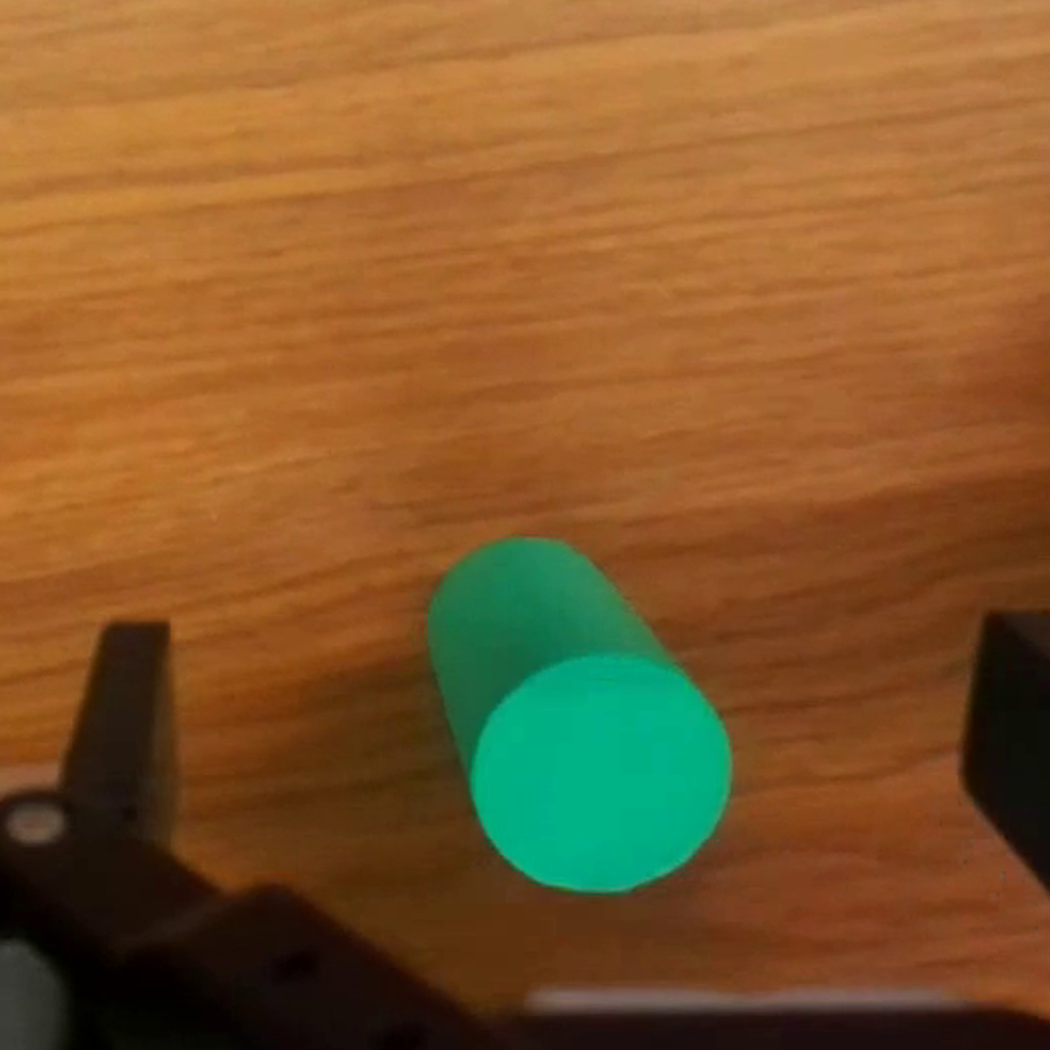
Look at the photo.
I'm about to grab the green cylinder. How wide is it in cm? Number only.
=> 2.9
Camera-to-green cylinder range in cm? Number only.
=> 17.4
